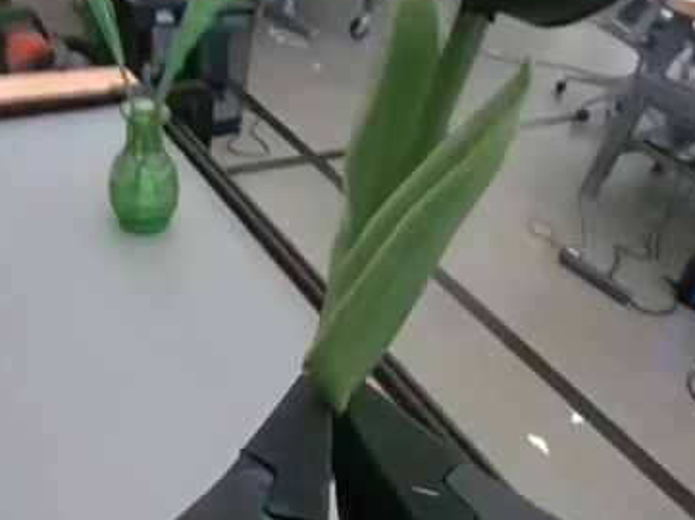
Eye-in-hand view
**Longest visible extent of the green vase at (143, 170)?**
137 millimeters.

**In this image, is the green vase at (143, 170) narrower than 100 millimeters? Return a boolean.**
True

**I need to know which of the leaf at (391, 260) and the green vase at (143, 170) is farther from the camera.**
The green vase.

